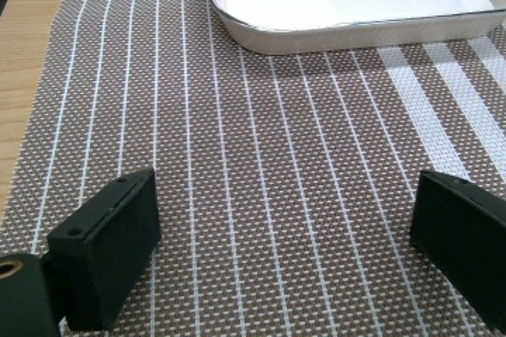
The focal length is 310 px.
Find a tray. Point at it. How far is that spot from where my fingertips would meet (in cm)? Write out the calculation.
Where the fingertips would meet: pixel (284, 188), depth ≈ 11.4 cm
Tray: pixel (384, 24), depth ≈ 12.5 cm
Forward = object depth - fingertip depth = 12.5 - 11.4 = 1.1 cm
Right of the fingertips ≈ 4.2 cm
Down from the fingertips ≈ -6.7 cm
Total distance = √(forward² + right² + down²) = √(1.1² + 4.2² + (-6.7)²) = 8.0 cm
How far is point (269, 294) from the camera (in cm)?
9.1
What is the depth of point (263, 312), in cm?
8.9
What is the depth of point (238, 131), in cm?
11.9
